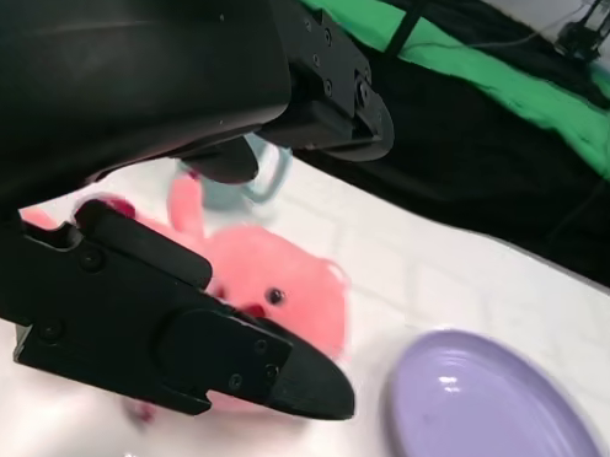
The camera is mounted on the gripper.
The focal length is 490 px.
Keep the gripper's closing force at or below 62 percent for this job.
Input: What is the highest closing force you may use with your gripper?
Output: The highest closing force allowed is 62 percent.
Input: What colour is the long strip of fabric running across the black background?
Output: The strip of fabric is green.
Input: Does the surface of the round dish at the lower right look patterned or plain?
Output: It looks plain and smooth, with a shiny highlight.
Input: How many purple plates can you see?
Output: There is one purple plate.
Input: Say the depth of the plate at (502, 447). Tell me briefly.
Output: 0.389 m, roughly.
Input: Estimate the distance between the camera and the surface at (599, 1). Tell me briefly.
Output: 1.066 m.
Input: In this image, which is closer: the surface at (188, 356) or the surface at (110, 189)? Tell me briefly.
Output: It looks like the surface at (188, 356) is nearer.
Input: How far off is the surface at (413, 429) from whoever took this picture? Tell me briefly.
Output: The depth is 0.366 m.
